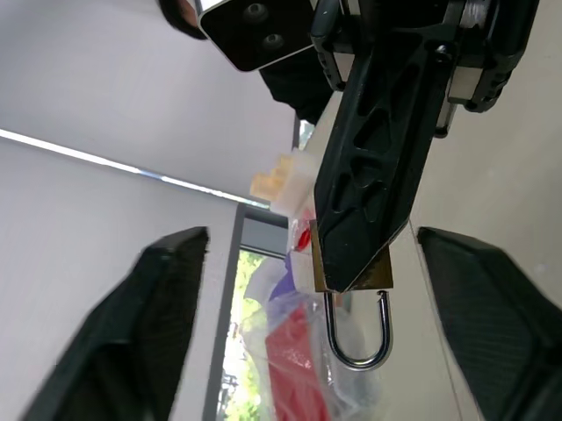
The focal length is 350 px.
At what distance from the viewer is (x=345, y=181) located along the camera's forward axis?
10.0 centimetres

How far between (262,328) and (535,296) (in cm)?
43.4

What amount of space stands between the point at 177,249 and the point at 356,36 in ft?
0.274

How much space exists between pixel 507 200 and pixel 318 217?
20.8 centimetres

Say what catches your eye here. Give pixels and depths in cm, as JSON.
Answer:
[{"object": "padlock", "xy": [378, 275], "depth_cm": 10.1}]

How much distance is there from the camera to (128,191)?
101.4cm

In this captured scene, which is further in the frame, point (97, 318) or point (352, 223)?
point (352, 223)

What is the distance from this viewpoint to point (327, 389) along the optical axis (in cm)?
33.3

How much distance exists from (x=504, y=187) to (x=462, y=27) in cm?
19.7

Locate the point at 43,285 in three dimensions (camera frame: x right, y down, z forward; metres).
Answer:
(-0.560, 0.170, 0.810)

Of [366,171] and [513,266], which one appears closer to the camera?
[513,266]

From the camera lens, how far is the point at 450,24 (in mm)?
94

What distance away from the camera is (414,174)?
95 mm

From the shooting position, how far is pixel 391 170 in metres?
0.093

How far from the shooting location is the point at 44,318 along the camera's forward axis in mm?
775

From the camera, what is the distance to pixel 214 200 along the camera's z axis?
1.091 metres

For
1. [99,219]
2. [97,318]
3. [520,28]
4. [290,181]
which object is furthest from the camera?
[99,219]

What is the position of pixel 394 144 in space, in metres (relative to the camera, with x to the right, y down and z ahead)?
(0.030, -0.019, 0.093)
